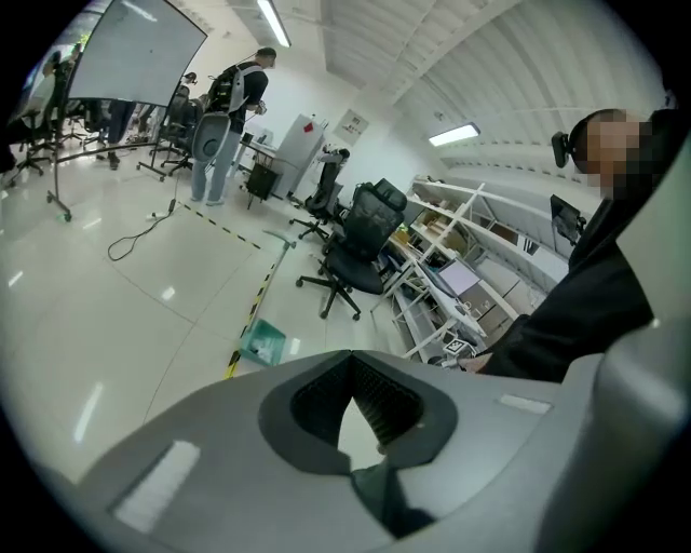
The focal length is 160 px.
(1) What distance is the surface at 353,264 from the camera at in feet? Leave out the unit.
Solution: 4.3
(2) The surface at 221,237 and the surface at 469,328: distance in feet? Leave out the unit.
Solution: 7.0
(3) When you look at this picture and think about how far things are from the camera, which would you say is nearer, the surface at 221,237 or the surface at 381,173?
Solution: surface at 221,237
(4) Depth to the surface at 272,202, please. Report lengths in feet. Leave out the unit.
Solution: 8.5
(5) Say the depth of the surface at 469,328. Report lengths in feet. Leave out the unit.
Solution: 3.0
(6) How far away from the viewer does the surface at 246,331 sit in feet? Leave out the unit.
Solution: 2.5
(7) Tell me how far it is between the surface at 272,202 and the surface at 246,331. Report lengths in feet. Leave out the unit.
Solution: 8.3
(8) how far away is the surface at 306,331 from the camera in this shot
Report lengths in feet. Leave out the unit.
Solution: 3.7
